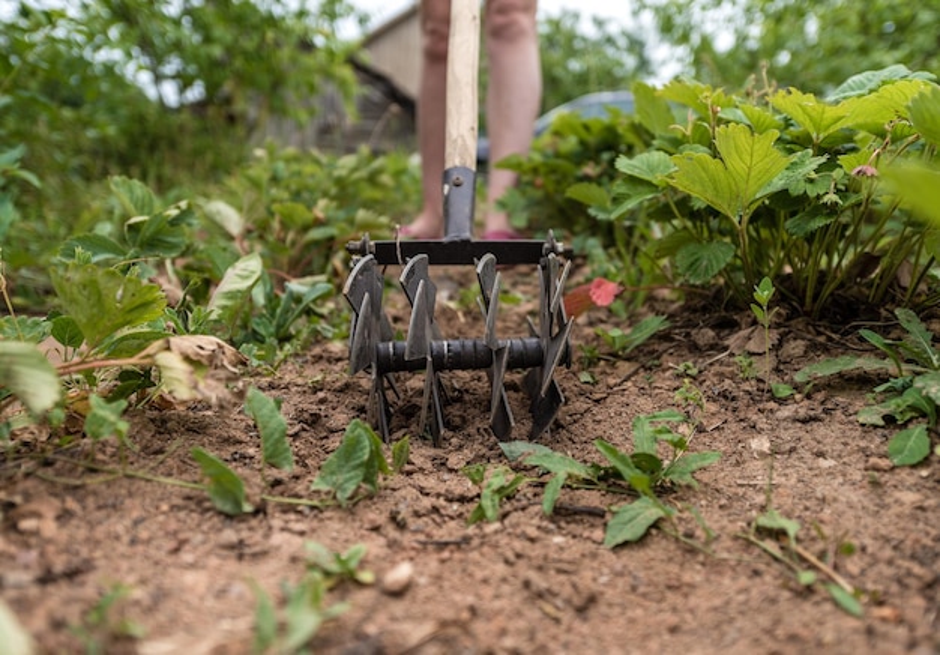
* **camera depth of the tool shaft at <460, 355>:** 85 centimeters.
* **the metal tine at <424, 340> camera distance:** 84 centimeters.
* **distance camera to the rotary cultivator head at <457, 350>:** 85 centimeters.
